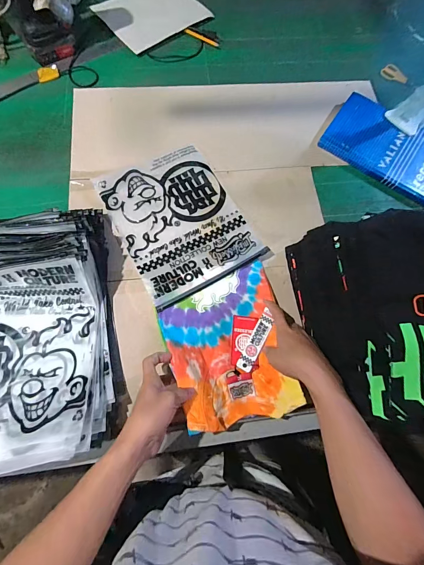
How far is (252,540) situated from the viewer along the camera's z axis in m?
0.390

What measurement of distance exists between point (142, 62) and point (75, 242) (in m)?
0.561

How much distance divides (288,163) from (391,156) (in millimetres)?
230

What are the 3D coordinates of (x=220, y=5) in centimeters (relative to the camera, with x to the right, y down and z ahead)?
(2.3, -78.8, 81.5)

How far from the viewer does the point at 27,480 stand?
4.254ft

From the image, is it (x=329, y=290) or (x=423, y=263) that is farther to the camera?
(x=329, y=290)

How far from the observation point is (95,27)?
0.748 meters

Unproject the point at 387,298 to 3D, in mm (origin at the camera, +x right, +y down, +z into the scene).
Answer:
(225, 17, 425)

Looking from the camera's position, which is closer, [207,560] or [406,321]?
[207,560]

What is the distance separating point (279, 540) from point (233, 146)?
0.688 metres

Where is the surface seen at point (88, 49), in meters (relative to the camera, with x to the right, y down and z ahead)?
(-0.316, -0.596, 0.732)

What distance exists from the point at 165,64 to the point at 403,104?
1.918 ft

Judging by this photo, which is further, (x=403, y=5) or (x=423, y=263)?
(x=403, y=5)

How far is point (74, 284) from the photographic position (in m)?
0.530

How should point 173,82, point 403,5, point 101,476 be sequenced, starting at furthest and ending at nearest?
point 403,5 > point 173,82 > point 101,476

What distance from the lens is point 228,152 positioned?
704 millimetres

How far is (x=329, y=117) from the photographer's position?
29.16 inches

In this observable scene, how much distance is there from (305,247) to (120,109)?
538 millimetres

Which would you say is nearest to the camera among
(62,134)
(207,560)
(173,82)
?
(207,560)

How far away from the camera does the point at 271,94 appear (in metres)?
0.748

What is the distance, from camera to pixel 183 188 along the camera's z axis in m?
0.662

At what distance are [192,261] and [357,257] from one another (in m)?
0.294

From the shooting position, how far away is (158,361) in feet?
1.710
